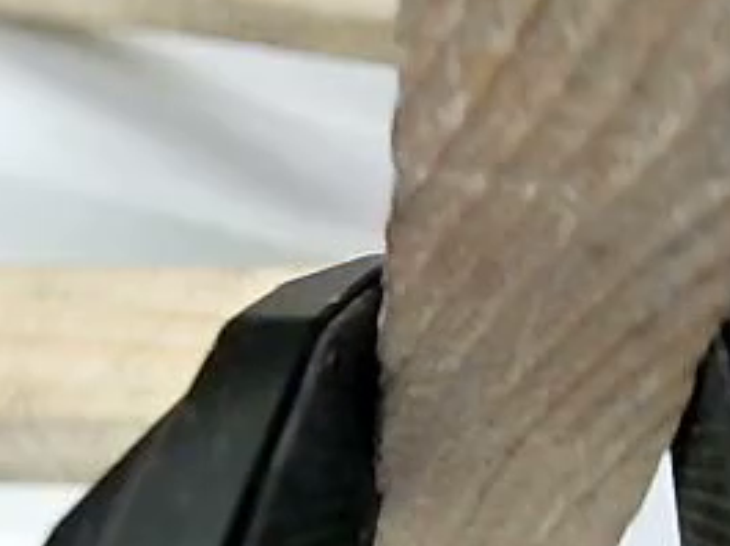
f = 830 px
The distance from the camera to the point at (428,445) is 3.2 inches.
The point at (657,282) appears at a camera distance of 2.5 inches.
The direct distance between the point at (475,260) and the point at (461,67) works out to 0.6 inches.
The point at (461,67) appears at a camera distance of 2.4 inches.
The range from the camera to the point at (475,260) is 2.7 inches.
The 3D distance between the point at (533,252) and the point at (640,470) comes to 1.0 inches.
